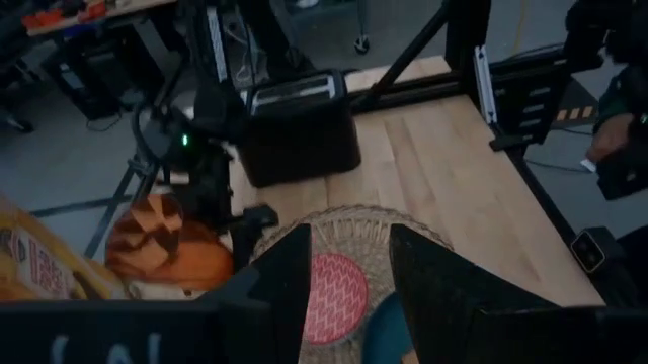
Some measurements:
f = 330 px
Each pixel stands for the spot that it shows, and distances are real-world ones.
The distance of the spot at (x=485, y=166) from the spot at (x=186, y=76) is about 3251 millimetres.
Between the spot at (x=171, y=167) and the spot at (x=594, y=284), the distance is 551 millimetres.
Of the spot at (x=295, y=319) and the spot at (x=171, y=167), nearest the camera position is the spot at (x=295, y=319).
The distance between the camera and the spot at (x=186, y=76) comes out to 3189 millimetres.
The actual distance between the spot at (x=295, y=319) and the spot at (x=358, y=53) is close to 2896 millimetres.
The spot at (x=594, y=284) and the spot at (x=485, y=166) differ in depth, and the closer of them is the spot at (x=594, y=284).
